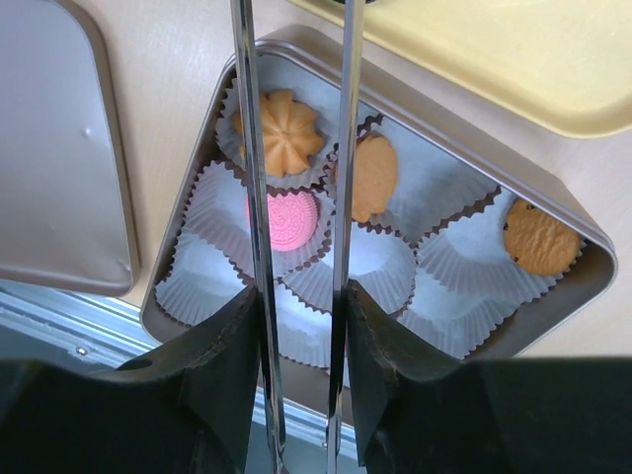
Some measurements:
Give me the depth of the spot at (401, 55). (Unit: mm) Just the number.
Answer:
175
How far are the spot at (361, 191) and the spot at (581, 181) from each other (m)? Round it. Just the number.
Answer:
0.12
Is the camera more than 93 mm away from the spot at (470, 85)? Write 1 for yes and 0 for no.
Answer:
1
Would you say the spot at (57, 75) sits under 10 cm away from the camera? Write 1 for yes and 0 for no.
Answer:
0
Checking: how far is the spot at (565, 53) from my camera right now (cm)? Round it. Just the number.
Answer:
17
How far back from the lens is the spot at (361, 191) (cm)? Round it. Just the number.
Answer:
19
